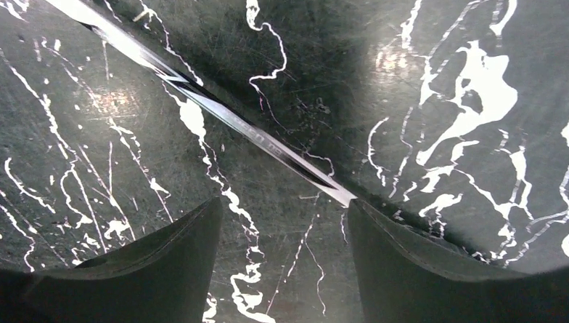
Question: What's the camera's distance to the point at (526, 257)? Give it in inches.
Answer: 7.6 inches

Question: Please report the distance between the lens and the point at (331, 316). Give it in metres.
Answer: 0.244 metres

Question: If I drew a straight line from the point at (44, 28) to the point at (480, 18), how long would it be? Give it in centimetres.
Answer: 16.6 centimetres

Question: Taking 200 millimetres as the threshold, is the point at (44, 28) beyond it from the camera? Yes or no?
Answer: No

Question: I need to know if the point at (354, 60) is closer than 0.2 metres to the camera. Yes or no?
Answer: Yes

